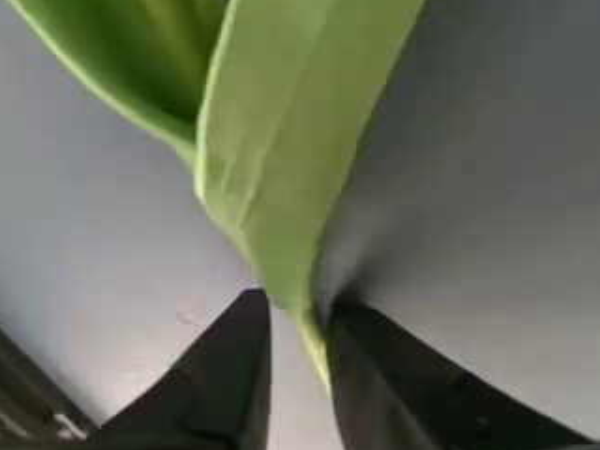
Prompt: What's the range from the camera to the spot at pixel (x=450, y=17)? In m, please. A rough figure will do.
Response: 0.06 m.

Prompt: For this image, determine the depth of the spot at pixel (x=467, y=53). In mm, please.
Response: 65 mm.

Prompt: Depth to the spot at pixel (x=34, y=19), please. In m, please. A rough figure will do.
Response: 0.08 m.

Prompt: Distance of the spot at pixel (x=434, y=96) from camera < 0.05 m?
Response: No.

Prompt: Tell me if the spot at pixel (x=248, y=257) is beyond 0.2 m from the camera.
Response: No.

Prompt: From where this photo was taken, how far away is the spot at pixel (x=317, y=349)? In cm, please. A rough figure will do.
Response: 11 cm.

